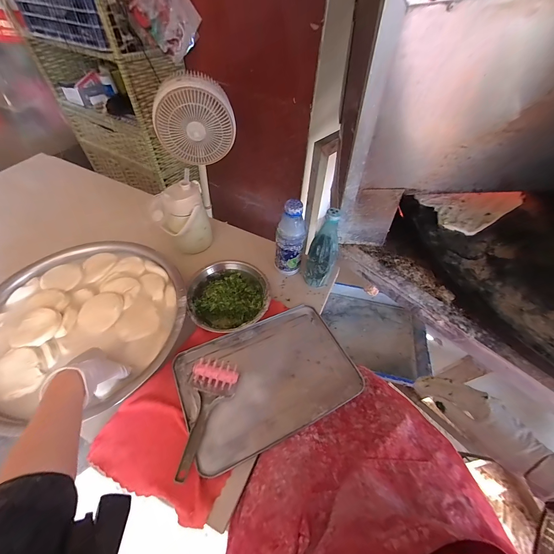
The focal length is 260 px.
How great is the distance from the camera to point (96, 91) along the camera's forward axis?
1.230 m

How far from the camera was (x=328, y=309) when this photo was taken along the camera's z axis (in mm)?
991

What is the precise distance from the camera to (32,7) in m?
0.899

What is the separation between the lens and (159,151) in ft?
3.765

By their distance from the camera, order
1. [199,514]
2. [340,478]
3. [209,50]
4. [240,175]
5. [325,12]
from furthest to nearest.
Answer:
1. [240,175]
2. [209,50]
3. [325,12]
4. [340,478]
5. [199,514]

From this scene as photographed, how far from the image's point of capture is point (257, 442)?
1.582 feet

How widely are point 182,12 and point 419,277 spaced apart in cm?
115.7

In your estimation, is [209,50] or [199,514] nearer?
[199,514]

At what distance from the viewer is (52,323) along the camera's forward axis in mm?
492

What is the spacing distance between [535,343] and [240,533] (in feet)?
1.904

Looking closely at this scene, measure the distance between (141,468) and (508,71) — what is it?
3.080 feet

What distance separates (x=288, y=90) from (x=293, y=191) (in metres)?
0.395

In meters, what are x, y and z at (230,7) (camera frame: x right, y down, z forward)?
(-0.162, -0.942, 0.919)

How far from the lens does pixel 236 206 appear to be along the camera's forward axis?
152.2 centimetres

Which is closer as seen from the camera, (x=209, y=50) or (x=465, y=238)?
(x=465, y=238)

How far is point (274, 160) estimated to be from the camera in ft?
3.964

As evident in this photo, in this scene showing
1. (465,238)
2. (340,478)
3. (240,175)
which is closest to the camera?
(340,478)

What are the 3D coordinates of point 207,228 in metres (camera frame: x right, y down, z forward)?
(-0.194, -0.136, 0.733)

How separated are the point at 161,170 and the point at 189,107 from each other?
485 millimetres

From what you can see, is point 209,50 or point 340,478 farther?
point 209,50

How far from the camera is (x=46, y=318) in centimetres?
49.4

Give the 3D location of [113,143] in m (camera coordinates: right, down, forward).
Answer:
(-0.772, -0.634, 1.246)

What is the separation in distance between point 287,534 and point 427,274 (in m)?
0.563
